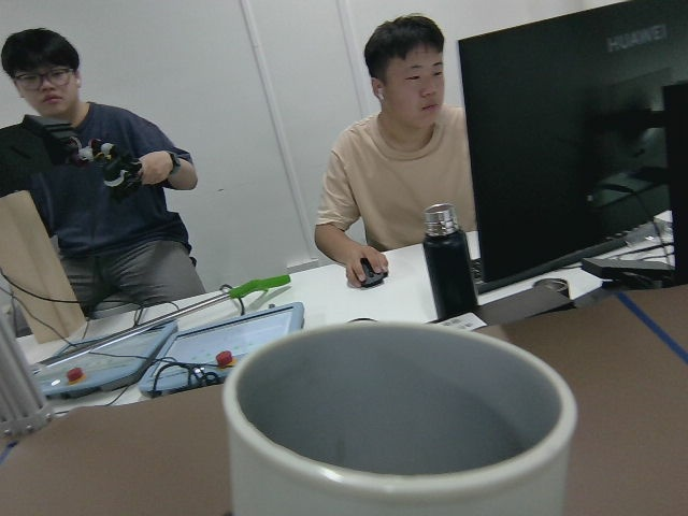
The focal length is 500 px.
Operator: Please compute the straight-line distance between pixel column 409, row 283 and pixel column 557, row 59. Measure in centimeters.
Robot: 57.9 centimetres
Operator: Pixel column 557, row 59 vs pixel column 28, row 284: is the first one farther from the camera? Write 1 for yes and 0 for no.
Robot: 0
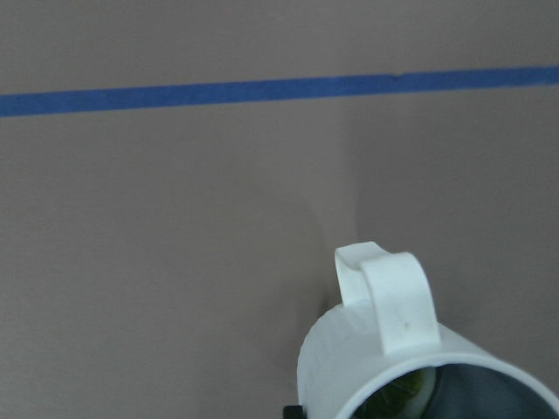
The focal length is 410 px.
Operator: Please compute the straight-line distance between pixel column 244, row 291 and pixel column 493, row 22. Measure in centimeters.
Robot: 19.4 centimetres
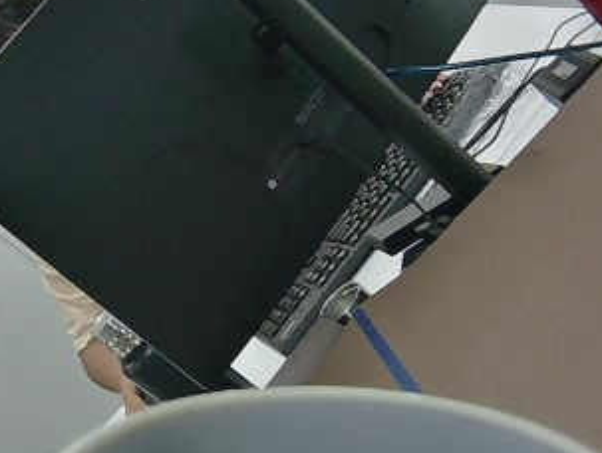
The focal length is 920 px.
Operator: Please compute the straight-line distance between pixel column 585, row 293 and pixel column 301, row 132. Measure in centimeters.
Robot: 36.2 centimetres
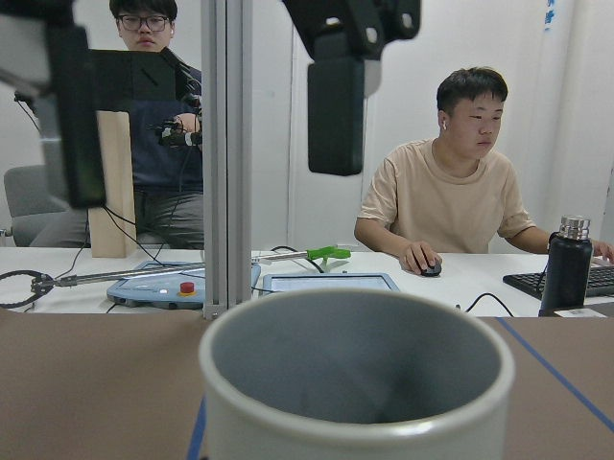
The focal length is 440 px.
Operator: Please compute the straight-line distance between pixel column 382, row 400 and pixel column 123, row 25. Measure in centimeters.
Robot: 167.5 centimetres
